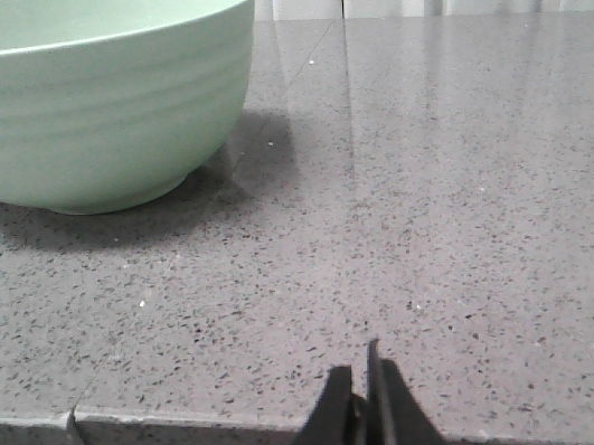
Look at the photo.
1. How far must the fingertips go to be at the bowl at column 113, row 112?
17.9 centimetres
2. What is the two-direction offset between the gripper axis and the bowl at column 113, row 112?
10.4 centimetres left, 4.6 centimetres up
